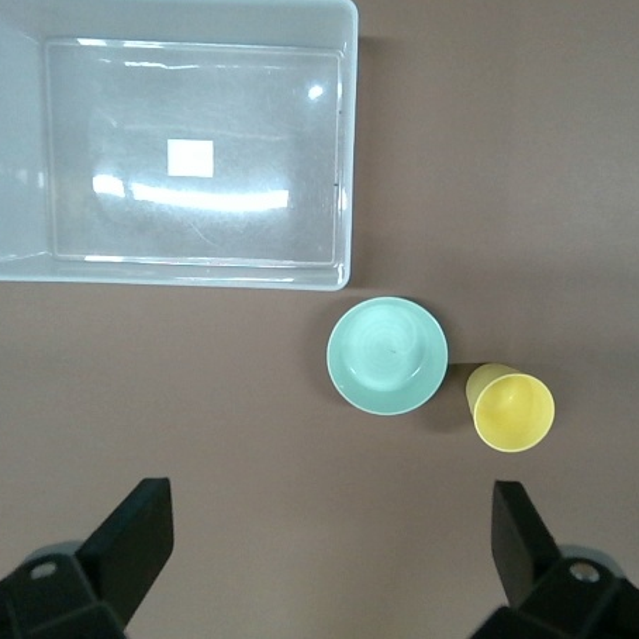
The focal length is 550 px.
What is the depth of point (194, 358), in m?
0.574
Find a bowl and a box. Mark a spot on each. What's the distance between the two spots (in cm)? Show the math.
Bowl: pixel (389, 356), depth: about 57.9 cm
Box: pixel (0, 148), depth: about 47.7 cm
Gap in the image plane: about 39.7 cm
Depth gap = 57.9 - 47.7 = 10.2 cm
Distance = sqrt(gap in the image plane^2 + depth gap^2) = sqrt(39.7^2 + 10.2^2) = 41.0 cm
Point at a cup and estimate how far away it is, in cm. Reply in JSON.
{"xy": [513, 407], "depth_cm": 54.7}
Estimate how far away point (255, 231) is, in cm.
56.0
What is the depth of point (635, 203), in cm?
56.7
